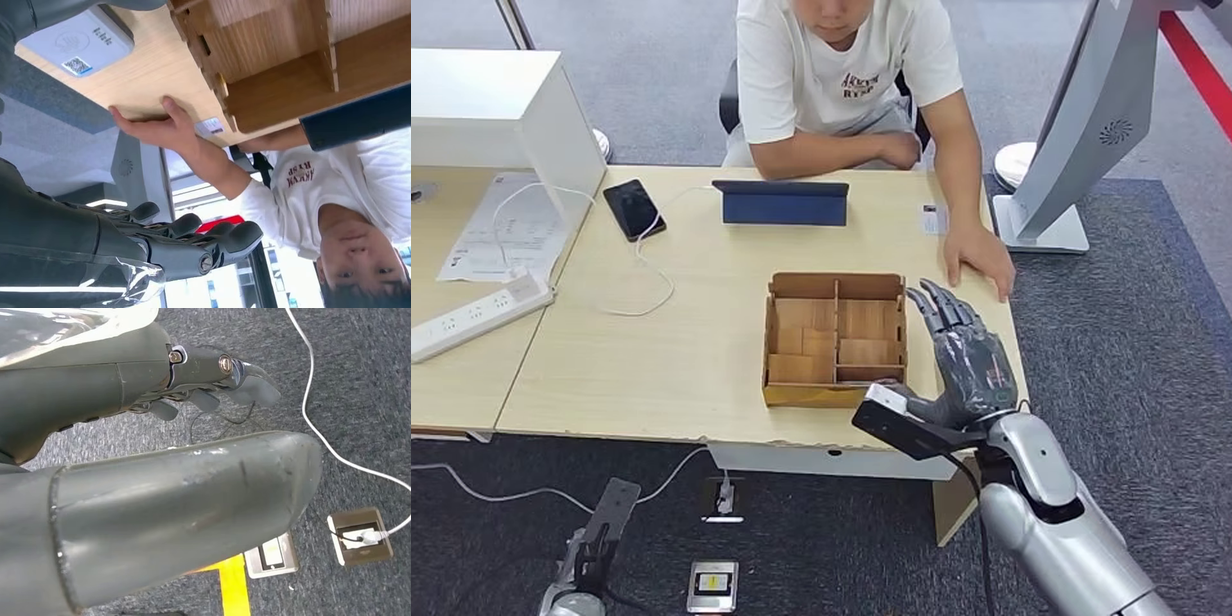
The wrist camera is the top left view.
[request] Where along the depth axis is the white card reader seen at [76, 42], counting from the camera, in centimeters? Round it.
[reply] 27 cm
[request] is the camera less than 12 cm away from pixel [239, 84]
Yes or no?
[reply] no
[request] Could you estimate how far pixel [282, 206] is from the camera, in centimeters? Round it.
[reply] 88 cm
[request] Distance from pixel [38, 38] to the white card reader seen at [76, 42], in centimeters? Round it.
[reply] 3 cm
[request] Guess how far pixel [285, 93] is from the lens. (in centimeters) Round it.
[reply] 28 cm
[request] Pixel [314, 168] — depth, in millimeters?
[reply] 852 mm
